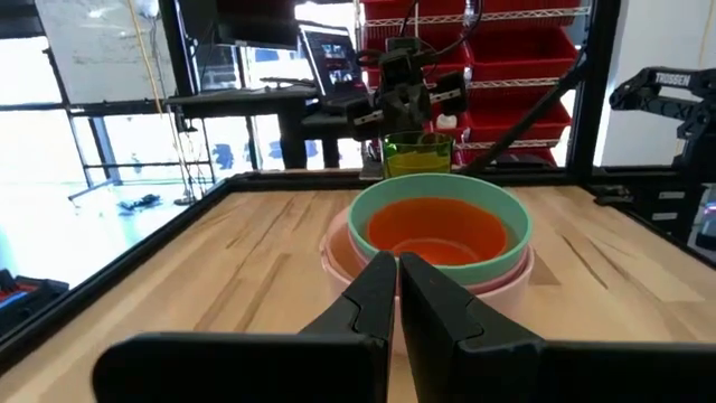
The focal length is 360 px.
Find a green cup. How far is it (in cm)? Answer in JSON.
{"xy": [416, 150], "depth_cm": 49.5}
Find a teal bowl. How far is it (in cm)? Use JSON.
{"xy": [468, 189], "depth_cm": 35.7}
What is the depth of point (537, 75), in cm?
226.1
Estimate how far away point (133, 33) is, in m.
3.013
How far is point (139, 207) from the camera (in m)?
3.276
